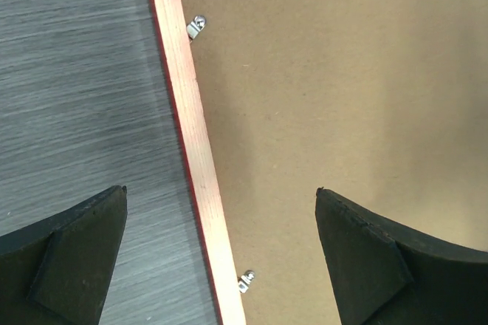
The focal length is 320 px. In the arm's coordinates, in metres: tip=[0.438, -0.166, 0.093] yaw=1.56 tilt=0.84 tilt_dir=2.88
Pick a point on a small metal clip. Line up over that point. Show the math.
Small metal clip: pixel (196, 25)
Spot straight below the gripper: (199, 179)
Gap right in the image: about -0.001 m
Gap up in the image: about 0.095 m
Image right, in the arm's axes = (cos(yaw), sin(yaw)) = (cos(1.56), sin(1.56)) = (0.011, 1.000)
Image up, in the arm's axes = (-sin(yaw), cos(yaw)) = (-1.000, 0.011)
Move = gap right * image right + gap up * image up = -0.001 * (0.011, 1.000) + 0.095 * (-1.000, 0.011) = (-0.095, 0.000) m
New position = tip + move = (0.438, -0.166) + (-0.095, 0.000) = (0.343, -0.166) m
Length of the move = sqrt((-0.095)^2 + 0.000^2) = 0.095 m
Lined up to begin with (within 0.02 m)? 0.095 >= 0.02, so no
